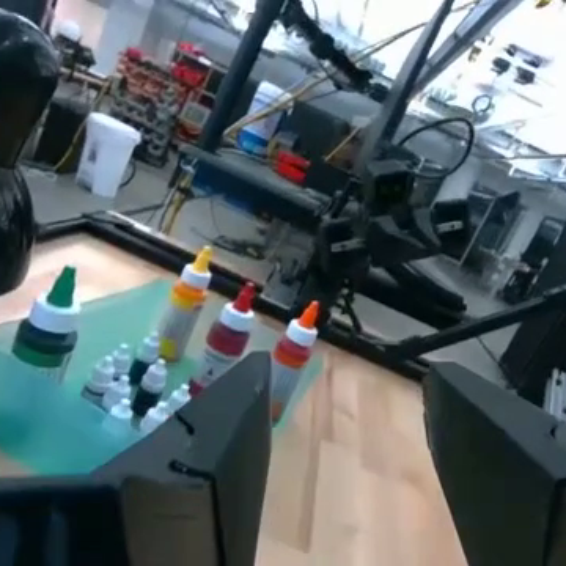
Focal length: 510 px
Query: What's the planar correction from the current tool axis to the green tray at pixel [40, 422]? Answer in a sentence.
Result: The end effector points straight at the green tray after shifting 7.1 inches left and 5.3 inches down.
Query: The gripper tips — how far from the bottle at pixel [43, 346]? Answer in a sentence.
Result: The gap from the gripper tips to the bottle at pixel [43, 346] is around 11.4 inches.
Query: Report the distance the green tray lies ahead of the fingertips along the gripper's heading. Answer in a sentence.
Result: Along the tool axis, the green tray sits beyond the tool tip by 7.0 inches.
